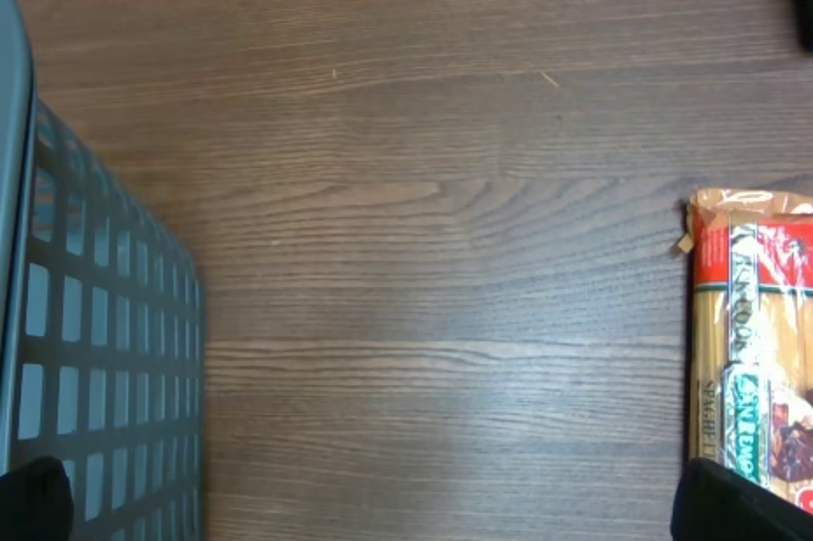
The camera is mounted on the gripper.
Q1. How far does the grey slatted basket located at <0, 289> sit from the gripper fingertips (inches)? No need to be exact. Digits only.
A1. 5

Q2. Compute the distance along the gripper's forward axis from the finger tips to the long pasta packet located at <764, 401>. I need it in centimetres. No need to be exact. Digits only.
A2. 22

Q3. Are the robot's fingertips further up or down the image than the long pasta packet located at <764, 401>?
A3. down

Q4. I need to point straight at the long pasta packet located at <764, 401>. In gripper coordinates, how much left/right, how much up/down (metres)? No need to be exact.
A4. right by 0.25, then down by 0.15

